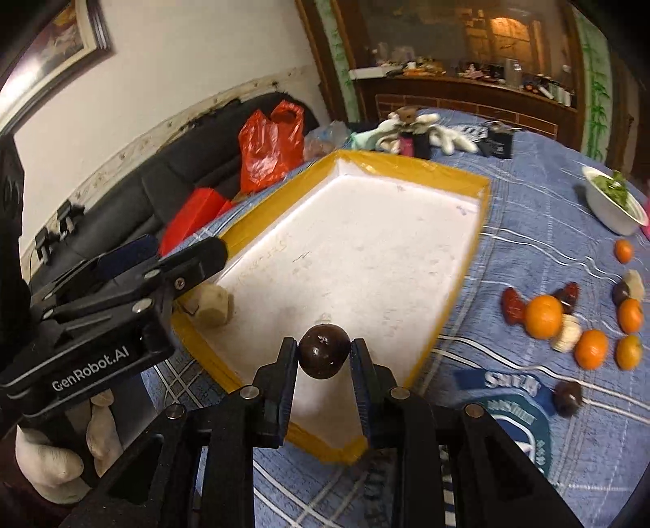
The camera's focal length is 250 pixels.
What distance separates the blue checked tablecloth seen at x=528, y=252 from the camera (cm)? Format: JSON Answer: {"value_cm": 19.1}
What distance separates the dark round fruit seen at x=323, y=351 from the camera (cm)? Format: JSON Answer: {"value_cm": 11.4}
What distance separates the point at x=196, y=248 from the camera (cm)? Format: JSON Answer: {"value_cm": 10.4}
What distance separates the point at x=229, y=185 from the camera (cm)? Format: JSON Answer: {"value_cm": 101.4}
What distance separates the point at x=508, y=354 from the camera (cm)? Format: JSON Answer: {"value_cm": 14.1}
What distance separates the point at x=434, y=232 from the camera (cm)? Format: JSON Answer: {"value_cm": 24.3}
